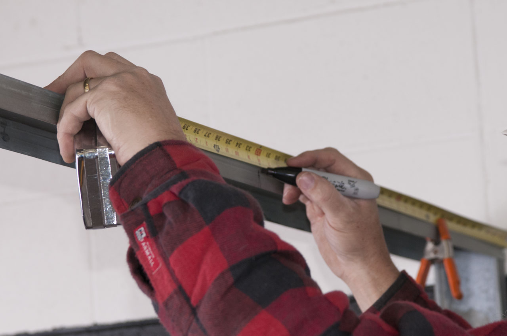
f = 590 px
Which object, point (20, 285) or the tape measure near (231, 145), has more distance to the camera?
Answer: Point (20, 285) is further.
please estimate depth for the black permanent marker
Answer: Looks like 62.6 centimeters.
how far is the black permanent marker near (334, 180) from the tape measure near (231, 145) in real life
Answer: Close to 12.1 centimeters.
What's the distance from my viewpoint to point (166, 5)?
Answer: That's 83.4 centimeters.
